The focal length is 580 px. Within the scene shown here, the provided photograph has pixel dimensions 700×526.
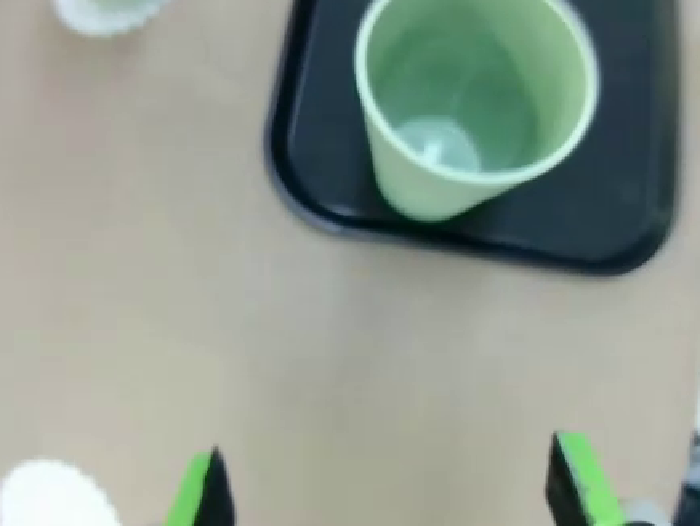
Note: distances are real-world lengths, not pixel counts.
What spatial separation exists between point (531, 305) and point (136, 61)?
299 mm

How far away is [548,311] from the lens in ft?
1.114

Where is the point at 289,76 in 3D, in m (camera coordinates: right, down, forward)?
(-0.037, -0.115, 0.346)

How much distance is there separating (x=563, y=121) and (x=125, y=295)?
0.884 feet

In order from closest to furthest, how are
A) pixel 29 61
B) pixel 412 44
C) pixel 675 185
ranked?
pixel 412 44 < pixel 675 185 < pixel 29 61

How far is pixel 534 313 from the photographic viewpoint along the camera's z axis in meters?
0.340

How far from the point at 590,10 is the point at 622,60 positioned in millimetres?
42

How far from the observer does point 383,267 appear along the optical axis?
0.344 m

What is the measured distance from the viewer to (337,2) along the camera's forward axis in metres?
0.356

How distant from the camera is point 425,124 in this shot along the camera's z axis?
13.39 inches

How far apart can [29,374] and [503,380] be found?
304 mm

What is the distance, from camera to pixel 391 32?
21.9cm

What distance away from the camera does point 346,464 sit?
13.17 inches

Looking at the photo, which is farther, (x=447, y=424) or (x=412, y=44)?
(x=447, y=424)

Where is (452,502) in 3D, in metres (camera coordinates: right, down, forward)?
(0.063, 0.146, 0.331)

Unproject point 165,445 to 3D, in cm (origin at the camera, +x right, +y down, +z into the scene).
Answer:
(-11.4, 11.3, 33.6)

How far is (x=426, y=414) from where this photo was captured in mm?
336

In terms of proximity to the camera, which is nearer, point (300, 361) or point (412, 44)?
point (412, 44)

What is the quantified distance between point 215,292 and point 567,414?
0.748 feet

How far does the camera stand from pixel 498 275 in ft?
1.122

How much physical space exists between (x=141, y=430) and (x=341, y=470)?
127mm

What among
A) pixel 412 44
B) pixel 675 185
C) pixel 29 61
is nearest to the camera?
pixel 412 44
